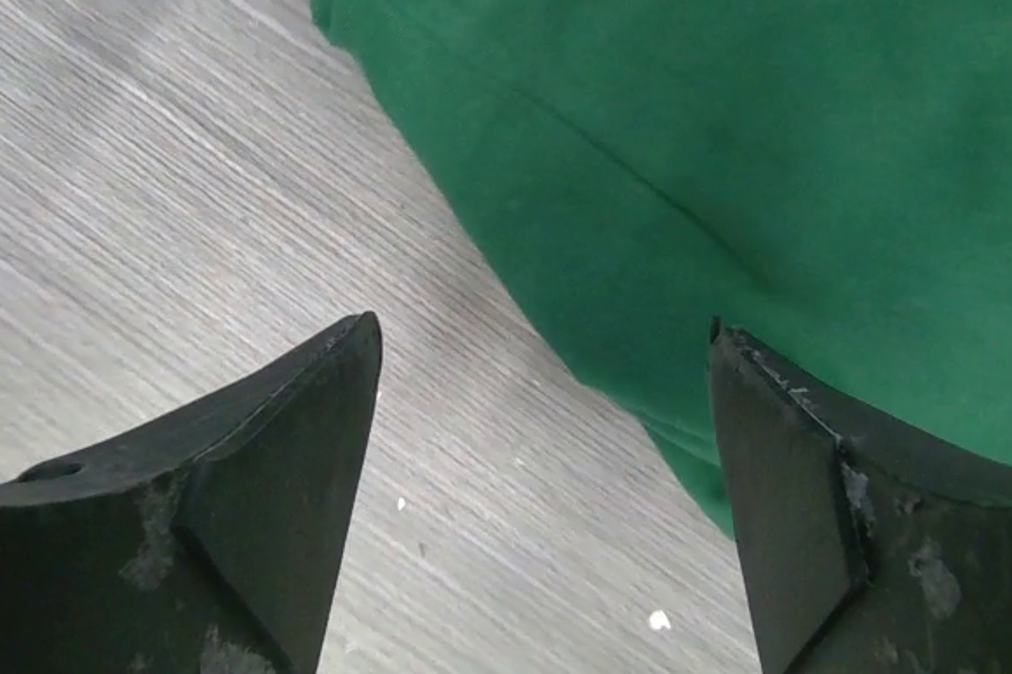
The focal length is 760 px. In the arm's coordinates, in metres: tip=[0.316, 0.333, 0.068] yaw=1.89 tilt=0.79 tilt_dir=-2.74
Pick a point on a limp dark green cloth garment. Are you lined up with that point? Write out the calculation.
Limp dark green cloth garment: at (753, 60)
Where the gripper would land if lowered vertically: (549, 323)
Error right in the image ≈ 0.043 m
Error up in the image ≈ 0.057 m
Image right, in the arm's axes = (cos(yaw), sin(yaw)) = (cos(1.89), sin(1.89)) = (-0.314, 0.949)
Image up, in the arm's axes = (-sin(yaw), cos(yaw)) = (-0.949, -0.314)
Move = error right * image right + error up * image up = 0.043 * (-0.314, 0.949) + 0.057 * (-0.949, -0.314) = (-0.068, 0.023) m
Target = tip + move = (0.316, 0.333) + (-0.068, 0.023) = (0.248, 0.356) m
Length of the move = sqrt((-0.068)^2 + 0.023^2) = 0.072 m
Lined up (within 0.02 m)? 0.072 >= 0.02, so no
